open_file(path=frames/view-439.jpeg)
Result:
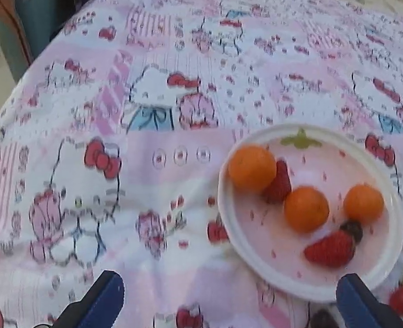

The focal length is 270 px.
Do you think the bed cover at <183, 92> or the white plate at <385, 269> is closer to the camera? Looks like the white plate.
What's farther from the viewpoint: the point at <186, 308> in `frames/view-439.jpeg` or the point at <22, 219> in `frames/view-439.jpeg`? That's the point at <22, 219> in `frames/view-439.jpeg`.
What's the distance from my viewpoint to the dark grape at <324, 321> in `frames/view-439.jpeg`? The camera is 7.0 inches from the dark grape at <324, 321> in `frames/view-439.jpeg`.
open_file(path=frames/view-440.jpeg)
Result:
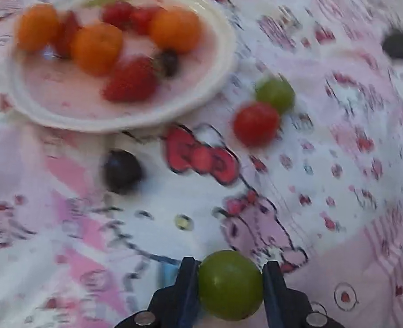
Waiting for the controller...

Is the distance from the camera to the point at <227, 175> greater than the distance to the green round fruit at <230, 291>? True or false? True.
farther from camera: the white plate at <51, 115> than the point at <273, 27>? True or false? False.
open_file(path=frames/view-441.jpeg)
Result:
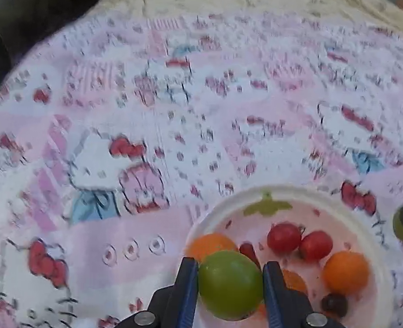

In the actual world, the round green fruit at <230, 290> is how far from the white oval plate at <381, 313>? Straight line: 7.1 inches.
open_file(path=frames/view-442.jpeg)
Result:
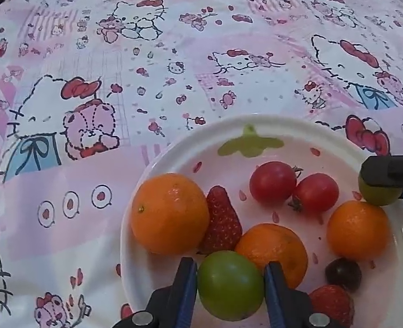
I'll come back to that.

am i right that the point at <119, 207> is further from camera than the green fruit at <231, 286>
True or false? True.
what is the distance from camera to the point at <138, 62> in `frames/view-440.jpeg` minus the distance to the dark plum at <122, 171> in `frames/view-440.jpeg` 1.0 inches more distance.
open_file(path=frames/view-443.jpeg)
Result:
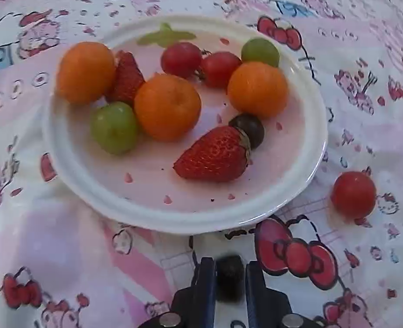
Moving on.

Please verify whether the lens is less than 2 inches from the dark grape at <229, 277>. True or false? False.
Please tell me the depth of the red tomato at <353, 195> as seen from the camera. The camera is 6.0 inches from the red tomato at <353, 195>.
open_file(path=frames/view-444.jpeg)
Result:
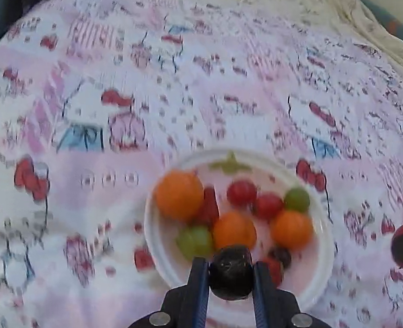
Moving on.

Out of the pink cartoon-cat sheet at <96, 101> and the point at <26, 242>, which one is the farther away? The pink cartoon-cat sheet at <96, 101>.
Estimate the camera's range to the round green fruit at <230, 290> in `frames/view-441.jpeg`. Close to 4.2 inches.
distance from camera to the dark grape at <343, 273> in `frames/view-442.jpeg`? Depth: 5.8 inches.
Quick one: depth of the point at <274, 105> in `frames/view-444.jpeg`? Depth: 16.4 inches.
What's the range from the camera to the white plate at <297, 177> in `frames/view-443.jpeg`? Maybe 6.2 inches.
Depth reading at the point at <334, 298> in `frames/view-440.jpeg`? 5.4 inches, roughly.
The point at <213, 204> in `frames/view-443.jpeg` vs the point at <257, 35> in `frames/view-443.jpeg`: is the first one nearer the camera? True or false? True.
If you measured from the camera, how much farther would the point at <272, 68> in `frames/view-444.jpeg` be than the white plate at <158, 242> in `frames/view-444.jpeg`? Approximately 10.5 inches.
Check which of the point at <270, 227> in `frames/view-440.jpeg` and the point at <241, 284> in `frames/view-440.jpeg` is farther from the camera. I'd go with the point at <270, 227> in `frames/view-440.jpeg`.
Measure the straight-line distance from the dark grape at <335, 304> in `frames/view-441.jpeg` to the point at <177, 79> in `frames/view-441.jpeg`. Close to 14.6 inches.
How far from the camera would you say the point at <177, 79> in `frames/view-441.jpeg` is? It's 16.2 inches away.
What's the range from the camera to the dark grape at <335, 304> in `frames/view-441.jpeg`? The depth is 7.6 inches.
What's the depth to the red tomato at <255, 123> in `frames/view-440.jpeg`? I'd estimate 7.0 inches.
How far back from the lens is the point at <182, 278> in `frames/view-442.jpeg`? It's 3.9 inches away.
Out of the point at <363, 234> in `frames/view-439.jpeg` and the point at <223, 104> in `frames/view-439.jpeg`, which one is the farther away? The point at <223, 104> in `frames/view-439.jpeg` is the more distant one.
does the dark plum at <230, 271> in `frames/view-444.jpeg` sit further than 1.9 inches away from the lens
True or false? True.
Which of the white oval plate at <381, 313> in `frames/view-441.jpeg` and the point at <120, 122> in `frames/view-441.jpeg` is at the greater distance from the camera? The point at <120, 122> in `frames/view-441.jpeg` is the more distant one.
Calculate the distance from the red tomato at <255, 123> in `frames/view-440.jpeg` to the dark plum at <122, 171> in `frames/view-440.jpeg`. About 3.6 inches.
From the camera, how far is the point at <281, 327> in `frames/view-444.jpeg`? Maybe 2.8 inches.
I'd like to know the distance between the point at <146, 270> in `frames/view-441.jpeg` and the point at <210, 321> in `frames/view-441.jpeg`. ~2.7 inches
